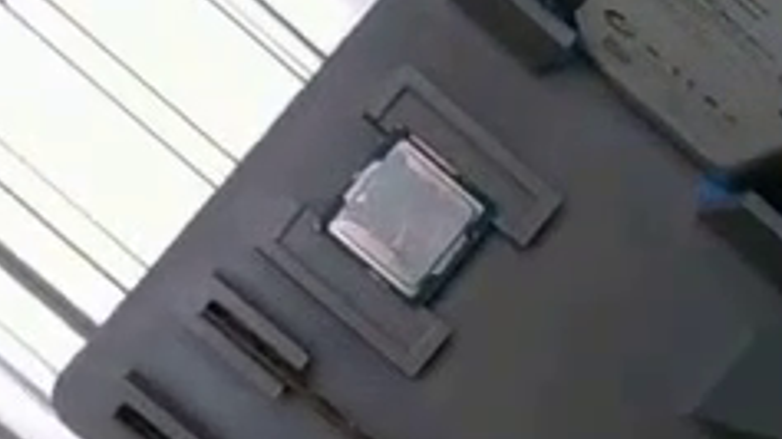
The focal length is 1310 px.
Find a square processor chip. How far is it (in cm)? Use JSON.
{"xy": [410, 219], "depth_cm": 35.5}
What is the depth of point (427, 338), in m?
0.359
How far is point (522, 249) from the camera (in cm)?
36.6
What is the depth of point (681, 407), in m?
0.371
